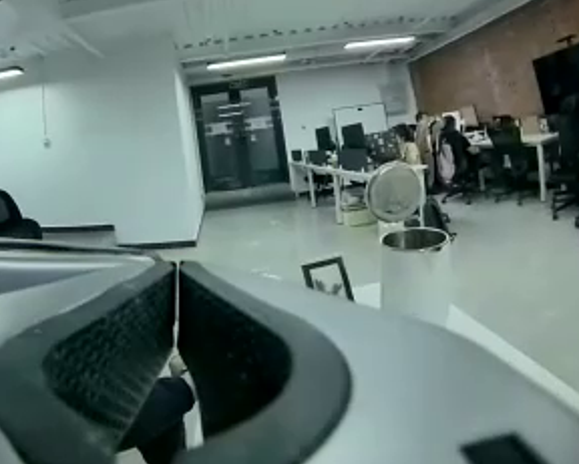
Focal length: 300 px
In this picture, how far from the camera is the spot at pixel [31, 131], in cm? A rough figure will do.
297 centimetres
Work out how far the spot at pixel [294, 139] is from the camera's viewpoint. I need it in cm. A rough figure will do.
480 centimetres
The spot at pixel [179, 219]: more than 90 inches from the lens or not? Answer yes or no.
Yes
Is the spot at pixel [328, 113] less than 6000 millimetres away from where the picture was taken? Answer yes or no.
Yes
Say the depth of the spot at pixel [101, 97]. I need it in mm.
3099 millimetres
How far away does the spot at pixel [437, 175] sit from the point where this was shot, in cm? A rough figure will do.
368 centimetres
